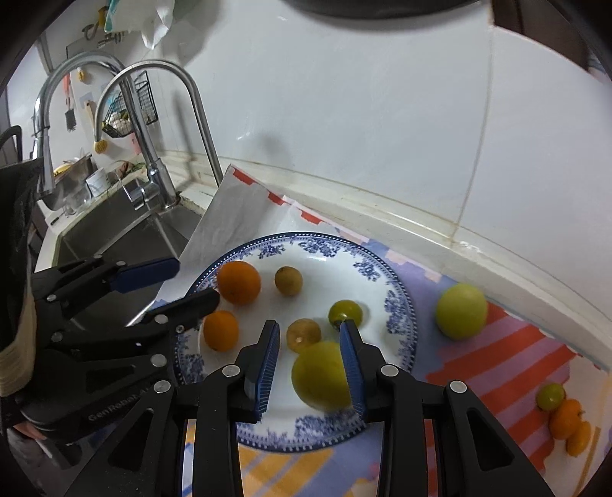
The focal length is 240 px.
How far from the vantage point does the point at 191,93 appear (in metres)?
0.149

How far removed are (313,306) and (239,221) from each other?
12.4 centimetres

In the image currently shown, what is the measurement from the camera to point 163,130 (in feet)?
1.464

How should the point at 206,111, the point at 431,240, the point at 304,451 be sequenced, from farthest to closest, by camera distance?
the point at 206,111 > the point at 431,240 > the point at 304,451

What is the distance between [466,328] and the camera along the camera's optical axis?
15.3 cm

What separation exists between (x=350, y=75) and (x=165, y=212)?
1.373 ft

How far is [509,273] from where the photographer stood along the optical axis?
16.2cm

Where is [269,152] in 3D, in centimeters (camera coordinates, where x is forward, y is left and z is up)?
(28.5, 5.3, 14.6)

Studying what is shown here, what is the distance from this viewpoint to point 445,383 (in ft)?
0.485

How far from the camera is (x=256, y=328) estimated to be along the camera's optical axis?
199mm

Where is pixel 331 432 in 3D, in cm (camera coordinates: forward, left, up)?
(12.8, -1.5, -11.3)

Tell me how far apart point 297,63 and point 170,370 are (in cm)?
26.3

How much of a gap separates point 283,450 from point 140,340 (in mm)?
114

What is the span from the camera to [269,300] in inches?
8.59

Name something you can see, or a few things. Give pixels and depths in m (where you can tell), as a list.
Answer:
- big yellow-green fruit [319,377]: 0.127 m
- small green tomato [345,312]: 0.179 m
- small green fruit [551,397]
- blue-patterned plate [398,306]: 0.192 m
- brownish round fruit [288,281]: 0.210 m
- striped mat [509,344]

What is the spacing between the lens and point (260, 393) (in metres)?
0.073

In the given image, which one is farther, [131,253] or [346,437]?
[131,253]

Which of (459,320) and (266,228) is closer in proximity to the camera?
(459,320)
